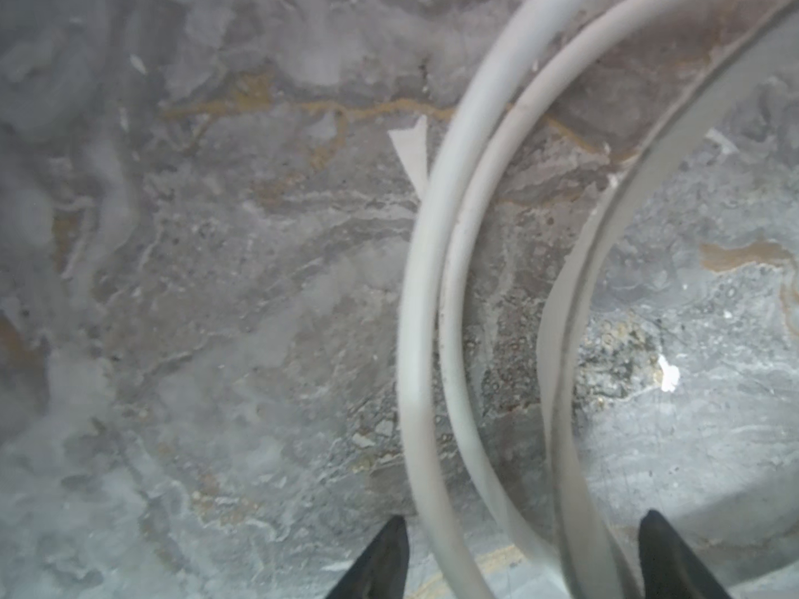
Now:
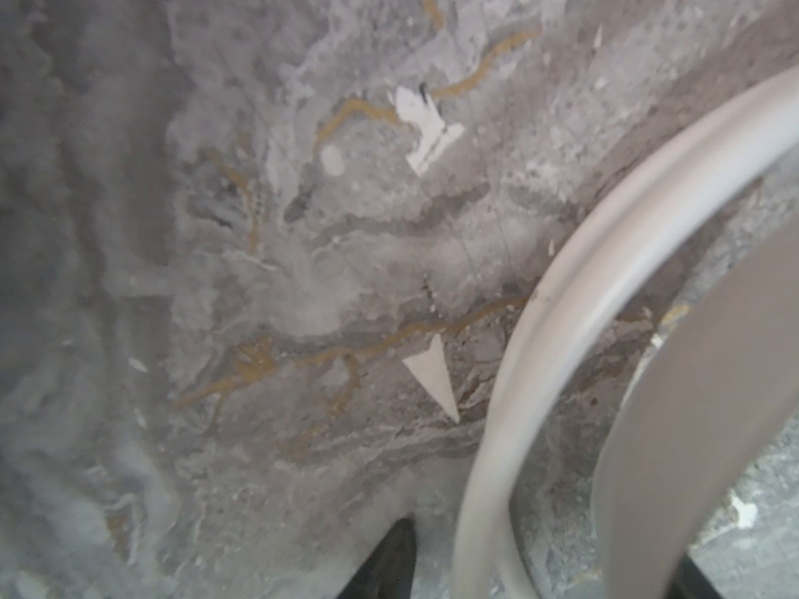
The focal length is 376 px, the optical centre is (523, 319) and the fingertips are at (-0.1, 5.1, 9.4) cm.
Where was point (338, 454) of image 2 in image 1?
[307, 210]
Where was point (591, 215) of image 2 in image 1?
[572, 41]
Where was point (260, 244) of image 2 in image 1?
out of view
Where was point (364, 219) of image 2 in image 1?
out of view
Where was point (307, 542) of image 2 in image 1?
[254, 299]
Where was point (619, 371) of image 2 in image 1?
[576, 197]
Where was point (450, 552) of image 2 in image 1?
[393, 347]
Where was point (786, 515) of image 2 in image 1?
[704, 387]
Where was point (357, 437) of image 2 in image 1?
[329, 197]
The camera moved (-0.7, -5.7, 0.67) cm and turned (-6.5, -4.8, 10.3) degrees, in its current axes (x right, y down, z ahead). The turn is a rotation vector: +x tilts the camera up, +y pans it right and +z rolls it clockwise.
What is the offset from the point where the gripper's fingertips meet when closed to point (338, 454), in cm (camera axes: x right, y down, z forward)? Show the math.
In image 1: (307, 210)
Lens distortion: small
Corrected for the turn = (307, 210) rotated by (6.5, 4.8, -10.3) degrees = (321, 206)
Shift in y = 206 - 454 = -248 px
Pixels from centre = 206 - 319 = -113 px
Depth = (focal length · move down - pixels from centre · move ahead) / shift = (376 · (-5.7) - (-113) · 0.67) / (-248) = (-2143.2 - (-75.71)) / (-248) = -2067.49 / (-248) = 8.3 cm
Right of the camera ≈ -4.1 cm
Down from the camera ≈ 2.8 cm
From the fingertips = (right, down, depth) - fingertips = (-4.1, 2.8, 8.3) - (-0.1, 5.1, 9.4) = (-4.0, -2.3, -1.1) cm
Would closing now pinch that exact spot? no
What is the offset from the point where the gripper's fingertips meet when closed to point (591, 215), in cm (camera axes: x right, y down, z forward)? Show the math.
In image 1: (572, 41)
Lens distortion: small
Corrected for the turn = (572, 41) rotated by (6.5, 4.8, -10.3) degrees = (550, -42)
Shift in y = -42 - 215 = -257 px
Pixels from centre = -42 - 319 = -361 px
Depth = (focal length · move down - pixels from centre · move ahead) / shift = (376 · (-5.7) - (-361) · 0.67) / (-257) = (-2143.2 - (-241.87)) / (-257) = -1901.33 / (-257) = 7.4 cm
Right of the camera = (x - centre x) · depth / focal length = (591 - 523) · 7.4 / 376 = 1.3 cm
Down from the camera = (y - centre y) · depth / focal length = (215 - 319) · 7.4 / 376 = -2.0 cm
From the fingertips = (right, down, depth) - fingertips = (1.3, -2.0, 7.4) - (-0.1, 5.1, 9.4) = (1.4, -7.1, -2.0) cm
Would closing now pinch that exact spot? no
